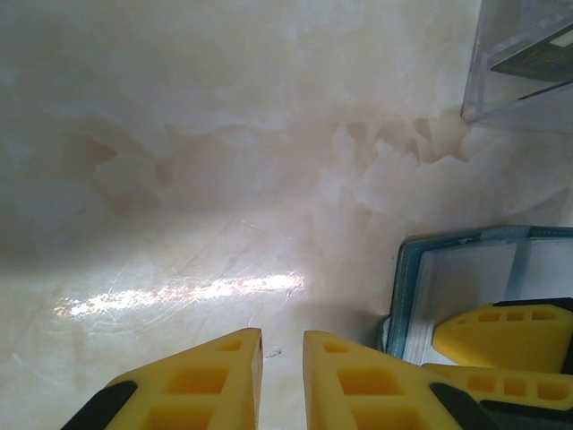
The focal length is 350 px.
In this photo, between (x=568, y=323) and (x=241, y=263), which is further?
(x=568, y=323)

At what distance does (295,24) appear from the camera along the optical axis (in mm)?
119

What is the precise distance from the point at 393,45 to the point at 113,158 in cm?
11.3

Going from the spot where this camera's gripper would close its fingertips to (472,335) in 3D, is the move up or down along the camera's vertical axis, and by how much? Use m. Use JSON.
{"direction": "down", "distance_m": 0.027}

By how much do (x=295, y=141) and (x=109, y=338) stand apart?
0.096 metres

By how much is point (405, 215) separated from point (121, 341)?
133 millimetres

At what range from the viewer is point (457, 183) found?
0.591ft

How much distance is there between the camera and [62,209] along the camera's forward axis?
0.104 meters

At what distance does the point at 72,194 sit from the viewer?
10.4 cm

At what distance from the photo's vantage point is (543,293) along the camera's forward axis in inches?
9.08

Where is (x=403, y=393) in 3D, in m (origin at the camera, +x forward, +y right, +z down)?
(0.061, 0.021, 0.031)

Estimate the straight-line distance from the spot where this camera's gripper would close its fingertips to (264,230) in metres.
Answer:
0.052

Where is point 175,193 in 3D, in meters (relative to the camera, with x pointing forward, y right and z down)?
(0.117, -0.035, -0.008)

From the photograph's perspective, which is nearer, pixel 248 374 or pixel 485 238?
pixel 248 374

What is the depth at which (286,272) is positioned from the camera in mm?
147

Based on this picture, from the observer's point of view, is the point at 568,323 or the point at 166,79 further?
the point at 568,323

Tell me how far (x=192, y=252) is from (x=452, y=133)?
0.435ft

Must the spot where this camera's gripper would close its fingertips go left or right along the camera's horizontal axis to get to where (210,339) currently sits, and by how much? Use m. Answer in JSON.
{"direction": "left", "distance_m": 0.029}

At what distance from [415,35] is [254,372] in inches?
5.56

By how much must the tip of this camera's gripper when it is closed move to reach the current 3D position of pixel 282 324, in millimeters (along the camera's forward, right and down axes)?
(60, 0, 12)

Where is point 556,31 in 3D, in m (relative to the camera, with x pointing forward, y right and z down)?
(0.136, 0.107, -0.073)

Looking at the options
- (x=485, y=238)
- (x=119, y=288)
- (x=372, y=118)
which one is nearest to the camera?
(x=119, y=288)

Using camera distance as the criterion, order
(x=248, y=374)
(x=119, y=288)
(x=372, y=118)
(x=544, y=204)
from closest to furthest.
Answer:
(x=248, y=374)
(x=119, y=288)
(x=372, y=118)
(x=544, y=204)

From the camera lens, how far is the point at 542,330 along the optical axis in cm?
16.3

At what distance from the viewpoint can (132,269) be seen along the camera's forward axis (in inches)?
4.64

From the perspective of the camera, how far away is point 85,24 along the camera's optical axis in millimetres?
94

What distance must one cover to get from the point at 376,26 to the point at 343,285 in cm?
10.9
